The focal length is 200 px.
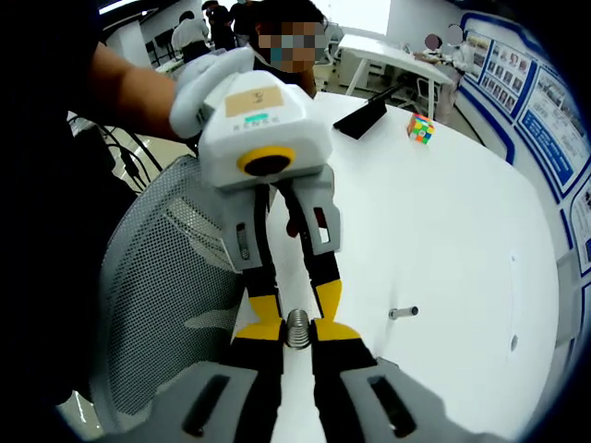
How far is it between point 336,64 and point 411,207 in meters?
3.77

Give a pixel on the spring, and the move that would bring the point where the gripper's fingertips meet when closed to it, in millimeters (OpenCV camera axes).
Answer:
[298, 330], offset (-4, -1, -21)

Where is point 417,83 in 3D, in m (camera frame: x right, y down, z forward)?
(1.249, -1.528, 1.332)

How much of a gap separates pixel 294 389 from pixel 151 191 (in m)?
0.29

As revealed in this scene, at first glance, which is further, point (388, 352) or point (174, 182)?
point (388, 352)

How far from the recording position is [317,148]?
8.7 centimetres

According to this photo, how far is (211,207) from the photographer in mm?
228

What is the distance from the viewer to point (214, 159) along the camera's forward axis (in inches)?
2.91

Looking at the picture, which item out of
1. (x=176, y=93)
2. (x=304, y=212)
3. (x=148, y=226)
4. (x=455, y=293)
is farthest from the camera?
(x=455, y=293)

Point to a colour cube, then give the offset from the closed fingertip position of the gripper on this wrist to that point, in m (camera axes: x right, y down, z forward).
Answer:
(420, 126), offset (0.301, -0.317, 0.245)

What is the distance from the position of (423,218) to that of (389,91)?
283 mm

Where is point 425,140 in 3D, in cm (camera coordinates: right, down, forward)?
(33.1, -23.1, 39.6)

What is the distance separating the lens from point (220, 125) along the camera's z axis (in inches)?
2.65

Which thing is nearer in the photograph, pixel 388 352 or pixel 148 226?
pixel 148 226

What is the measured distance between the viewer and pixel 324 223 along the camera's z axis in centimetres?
14.1

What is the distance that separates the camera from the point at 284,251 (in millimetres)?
280

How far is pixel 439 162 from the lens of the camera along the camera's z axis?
14.71 inches

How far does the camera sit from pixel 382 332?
222 millimetres

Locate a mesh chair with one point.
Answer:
(156, 278)

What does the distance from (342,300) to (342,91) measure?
2.60 m
